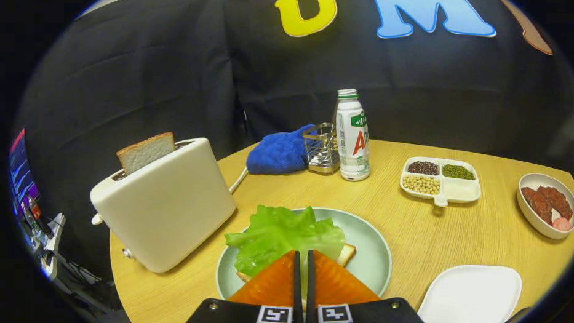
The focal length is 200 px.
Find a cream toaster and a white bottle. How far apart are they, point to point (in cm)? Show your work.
Cream toaster: at (165, 204), depth ≈ 21.9 cm
White bottle: at (350, 117), depth ≈ 35.0 cm
Difference in the image plane ≈ 31.7 cm
Depth difference = 35.0 − 21.9 = 13.1 cm
Distance = √(difference in the image plane² + depth difference²) = √(31.7² + 13.1²) = 34.3 cm
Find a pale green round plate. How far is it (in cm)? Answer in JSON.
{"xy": [370, 266], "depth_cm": 20.1}
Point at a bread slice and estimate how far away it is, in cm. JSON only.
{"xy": [140, 154], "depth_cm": 21.3}
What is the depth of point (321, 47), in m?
0.57
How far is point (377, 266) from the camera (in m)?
0.19
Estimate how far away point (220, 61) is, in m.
0.88
